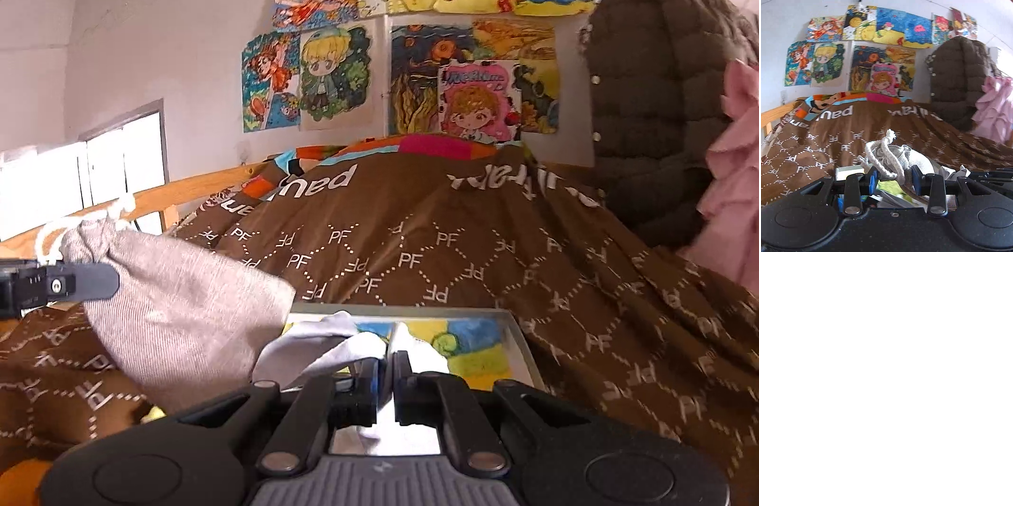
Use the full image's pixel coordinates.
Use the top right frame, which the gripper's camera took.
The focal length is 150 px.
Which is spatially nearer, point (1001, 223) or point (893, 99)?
point (1001, 223)

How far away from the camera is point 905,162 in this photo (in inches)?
5.37

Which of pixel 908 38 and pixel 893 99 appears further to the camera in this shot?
pixel 908 38

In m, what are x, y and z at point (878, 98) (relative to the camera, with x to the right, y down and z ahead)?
(-0.050, -0.151, 0.784)

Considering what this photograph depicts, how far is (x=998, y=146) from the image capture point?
46.0 centimetres

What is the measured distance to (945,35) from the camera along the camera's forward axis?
1098 millimetres

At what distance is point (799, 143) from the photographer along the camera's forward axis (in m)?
0.474

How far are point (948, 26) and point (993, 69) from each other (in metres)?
0.687

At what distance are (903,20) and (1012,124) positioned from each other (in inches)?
44.46

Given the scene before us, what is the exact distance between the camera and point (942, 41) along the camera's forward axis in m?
1.108

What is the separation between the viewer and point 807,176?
1.047 feet

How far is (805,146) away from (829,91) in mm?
712

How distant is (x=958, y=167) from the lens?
1.477 ft

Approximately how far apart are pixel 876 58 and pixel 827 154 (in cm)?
84.6

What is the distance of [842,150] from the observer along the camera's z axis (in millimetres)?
503

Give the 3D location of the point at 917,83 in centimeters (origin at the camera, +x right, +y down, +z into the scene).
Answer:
(25.5, -35.8, 117.1)

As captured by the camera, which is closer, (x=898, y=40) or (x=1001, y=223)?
(x=1001, y=223)
